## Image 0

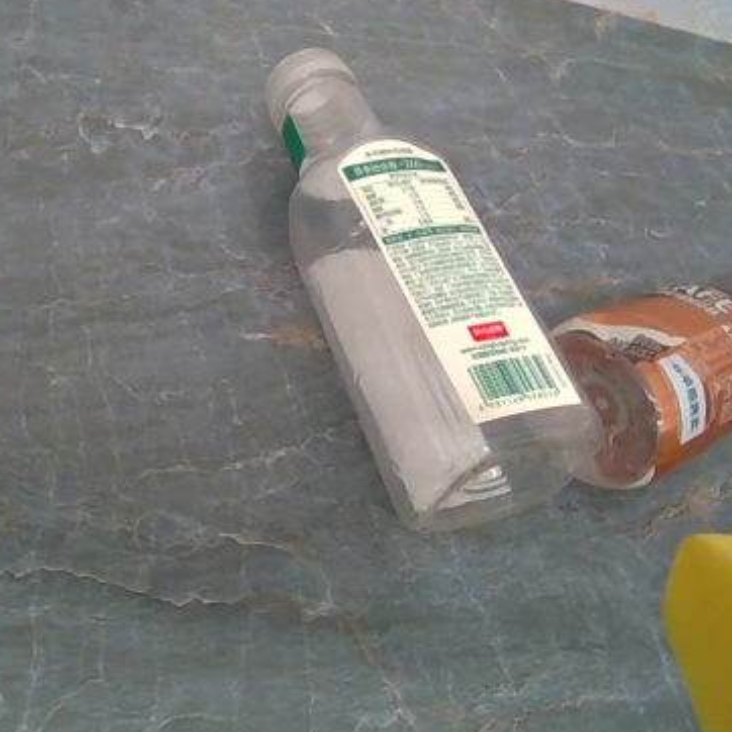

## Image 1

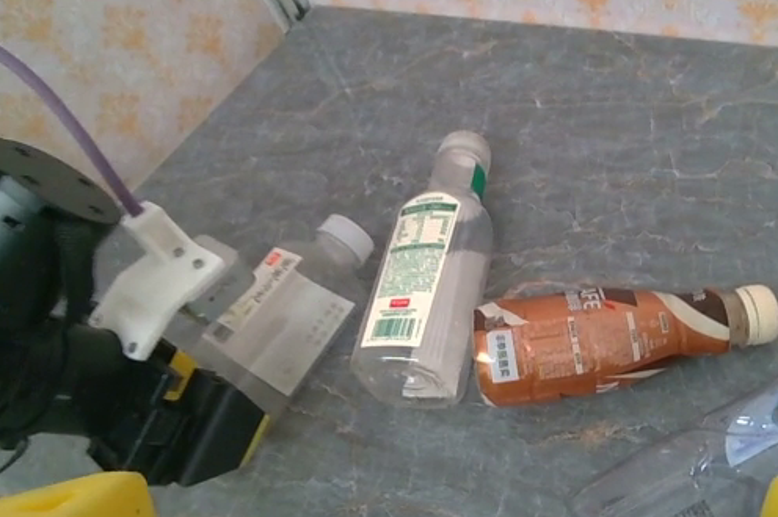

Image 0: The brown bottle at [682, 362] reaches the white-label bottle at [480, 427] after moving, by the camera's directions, 7.5 cm to the left, 1.4 cm down and 3.4 cm back.
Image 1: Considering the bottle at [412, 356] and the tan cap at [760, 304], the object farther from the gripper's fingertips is the tan cap.
